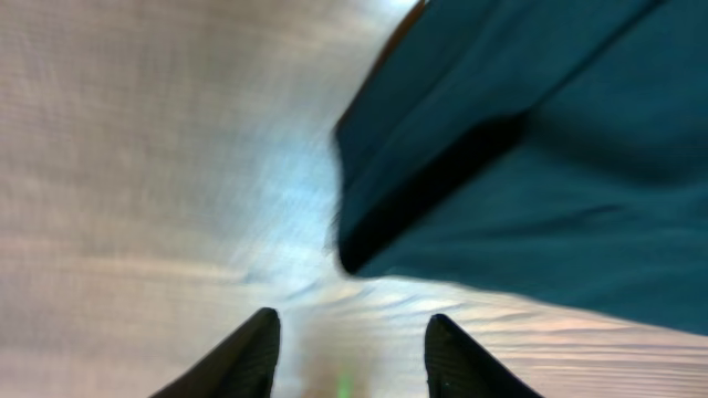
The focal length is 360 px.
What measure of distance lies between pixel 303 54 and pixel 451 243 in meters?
0.12

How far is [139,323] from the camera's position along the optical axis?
246 mm

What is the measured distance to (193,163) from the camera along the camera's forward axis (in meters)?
0.17

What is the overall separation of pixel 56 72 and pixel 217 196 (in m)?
0.08

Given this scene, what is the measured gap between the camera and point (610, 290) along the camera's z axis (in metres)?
0.22

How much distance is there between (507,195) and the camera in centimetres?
17.8

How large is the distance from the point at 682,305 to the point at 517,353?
10.6 centimetres

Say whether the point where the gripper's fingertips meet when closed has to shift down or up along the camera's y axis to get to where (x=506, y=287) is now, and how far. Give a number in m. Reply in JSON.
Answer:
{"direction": "down", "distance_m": 0.020}

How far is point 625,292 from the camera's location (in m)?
0.22

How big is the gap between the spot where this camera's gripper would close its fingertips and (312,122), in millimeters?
94

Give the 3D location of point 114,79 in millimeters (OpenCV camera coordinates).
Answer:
(-100, -50, 148)

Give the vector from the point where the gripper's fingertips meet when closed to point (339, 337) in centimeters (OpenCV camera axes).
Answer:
(-1.0, 6.3, 15.7)

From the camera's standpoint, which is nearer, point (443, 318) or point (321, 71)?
point (443, 318)

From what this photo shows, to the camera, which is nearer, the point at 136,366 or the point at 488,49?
the point at 488,49

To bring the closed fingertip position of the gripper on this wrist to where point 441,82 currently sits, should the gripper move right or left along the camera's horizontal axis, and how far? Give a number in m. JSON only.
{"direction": "right", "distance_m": 0.036}

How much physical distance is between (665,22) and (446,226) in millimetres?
119

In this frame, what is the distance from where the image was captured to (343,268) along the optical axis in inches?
8.32

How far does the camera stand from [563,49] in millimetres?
139

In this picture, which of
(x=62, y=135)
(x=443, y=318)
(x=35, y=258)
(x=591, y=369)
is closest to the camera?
(x=443, y=318)

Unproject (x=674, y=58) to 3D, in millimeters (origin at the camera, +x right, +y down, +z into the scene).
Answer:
(126, -56, 140)

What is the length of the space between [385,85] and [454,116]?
33 mm

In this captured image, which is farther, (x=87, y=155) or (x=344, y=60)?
(x=87, y=155)

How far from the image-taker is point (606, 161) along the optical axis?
0.17 metres

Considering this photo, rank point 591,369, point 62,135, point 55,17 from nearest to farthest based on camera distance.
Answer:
point 55,17 → point 62,135 → point 591,369

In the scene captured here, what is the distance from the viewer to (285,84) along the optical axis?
0.15 m

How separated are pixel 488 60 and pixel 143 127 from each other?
151mm

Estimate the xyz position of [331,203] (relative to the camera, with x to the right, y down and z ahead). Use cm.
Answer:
(-1.2, 0.2, 18.4)
